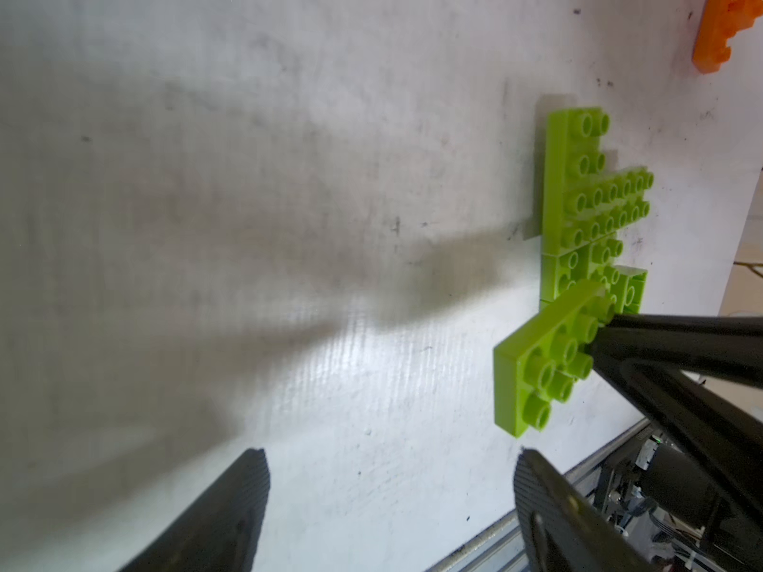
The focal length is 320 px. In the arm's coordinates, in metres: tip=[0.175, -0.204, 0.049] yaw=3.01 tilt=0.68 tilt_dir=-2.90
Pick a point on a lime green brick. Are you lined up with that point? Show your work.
Lime green brick: at (541, 360)
Where the gripper would land if lowered vertically: (333, 404)
Error right in the picture ≈ 0.045 m
Error up in the picture ≈ 0.026 m
Picture right, in the arm's axes = (cos(yaw), sin(yaw)) = (cos(3.01), sin(3.01)) = (-0.991, 0.131)
Picture up, in the arm's axes = (-sin(yaw), cos(yaw)) = (-0.131, -0.991)
Move = error right · picture right + error up · picture up = 0.045 · (-0.991, 0.131) + 0.026 · (-0.131, -0.991) = (-0.048, -0.020) m
New position = tip + move = (0.175, -0.204) + (-0.048, -0.020) = (0.127, -0.224) m
Distance to move = √((-0.048)² + (-0.020)²) = 0.052 m
Lined up (within 0.02 m)? 0.052 ≥ 0.02, so no
